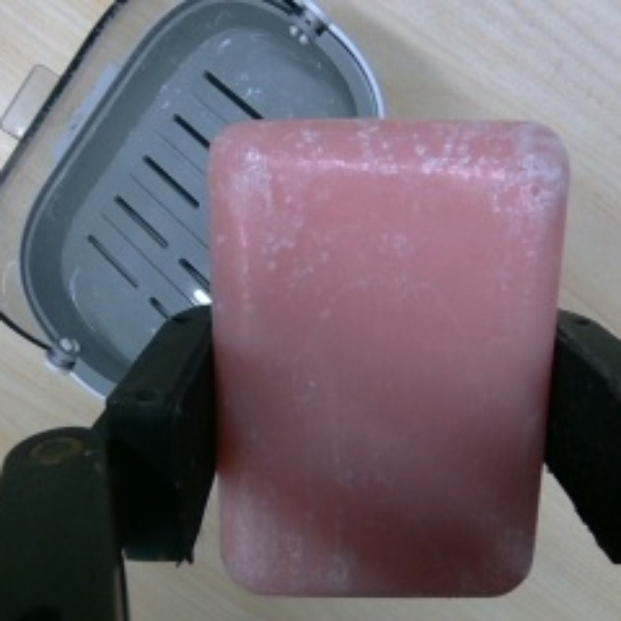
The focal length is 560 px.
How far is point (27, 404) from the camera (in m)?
0.237
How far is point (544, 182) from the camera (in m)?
0.076
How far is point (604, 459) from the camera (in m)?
0.075
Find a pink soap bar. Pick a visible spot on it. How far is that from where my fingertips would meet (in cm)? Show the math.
Where the fingertips would meet: pixel (369, 343), depth ≈ 11.2 cm
Pink soap bar: pixel (389, 221), depth ≈ 7.8 cm
Ahead = object depth - fingertip depth = 7.8 - 11.2 = -3.4 cm
Right of the fingertips ≈ 0.0 cm
Down from the fingertips ≈ -1.9 cm
Distance = √(ahead² + right² + down²) = √((-3.4)² + 0.0² + (-1.9)²) = 3.9 cm
